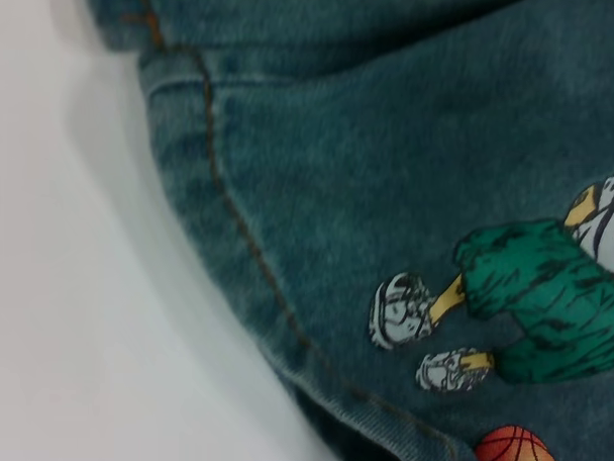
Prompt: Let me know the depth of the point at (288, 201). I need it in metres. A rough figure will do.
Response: 0.16 m

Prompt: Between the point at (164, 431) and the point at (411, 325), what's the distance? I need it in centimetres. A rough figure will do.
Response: 7 cm

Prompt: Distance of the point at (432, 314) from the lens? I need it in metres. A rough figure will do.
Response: 0.17 m

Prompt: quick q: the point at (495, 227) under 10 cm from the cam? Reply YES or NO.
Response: NO

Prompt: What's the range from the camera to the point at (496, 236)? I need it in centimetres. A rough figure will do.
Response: 17 cm

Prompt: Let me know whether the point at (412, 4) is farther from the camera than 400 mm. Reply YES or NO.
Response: NO

